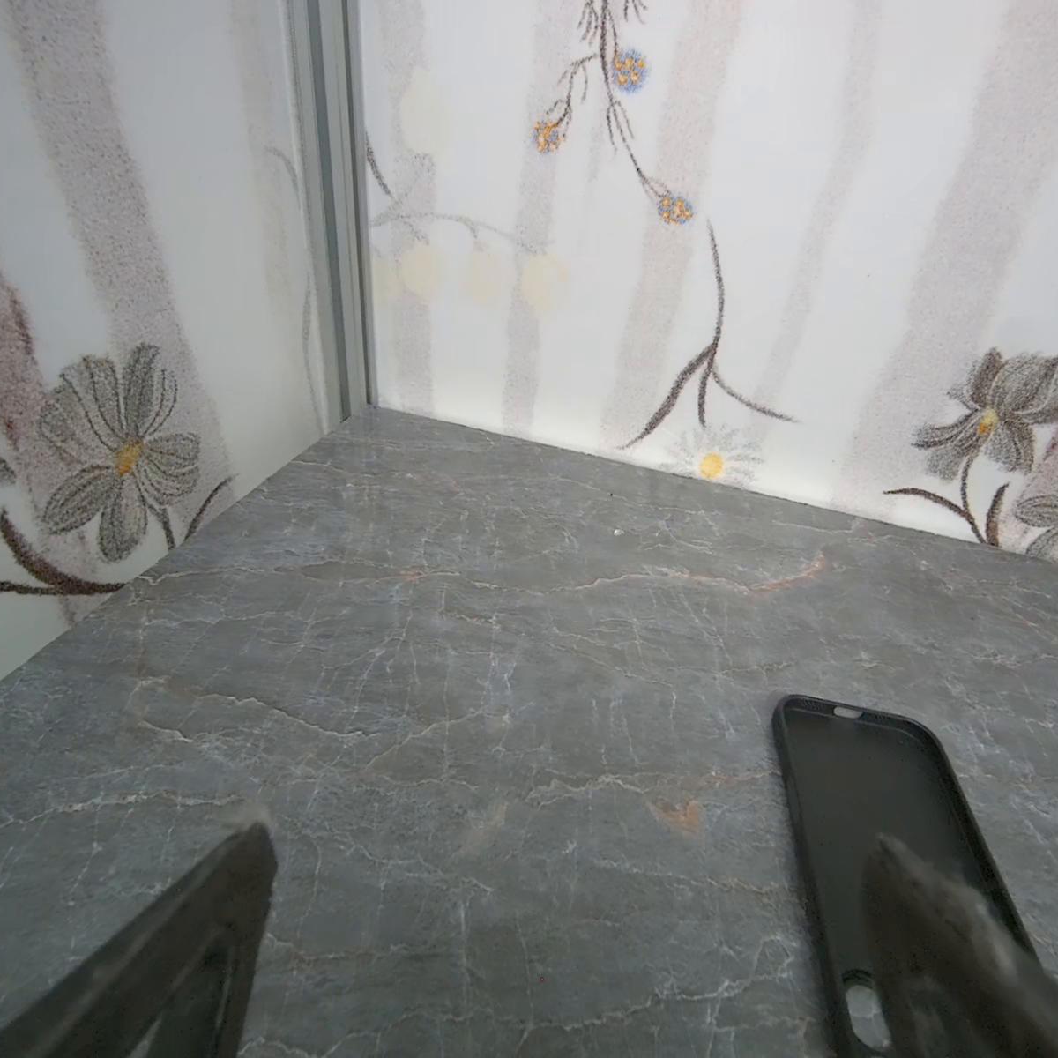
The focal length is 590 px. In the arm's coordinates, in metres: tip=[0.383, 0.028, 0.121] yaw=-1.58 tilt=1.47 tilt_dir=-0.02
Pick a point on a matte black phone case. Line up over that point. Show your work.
Matte black phone case: at (869, 777)
Going straight down, the gripper lands: below the image
Error right in the image ≈ 0.148 m
Error up in the image ≈ 0.106 m
Image right, in the arm's axes = (cos(yaw), sin(yaw)) = (cos(-1.58), sin(-1.58)) = (-0.009, -1.000)
Image up, in the arm's axes = (-sin(yaw), cos(yaw)) = (1.000, -0.009)
Move = error right × image right + error up × image up = 0.148 × (-0.009, -1.000) + 0.106 × (1.000, -0.009) = (0.105, -0.149) m
Target = tip + move = (0.383, 0.028) + (0.105, -0.149) = (0.488, -0.121) m
Length of the move = √(0.105² + (-0.149)²) = 0.182 m
Already lined up (within 0.02 m)? 0.182 ≥ 0.02, so no
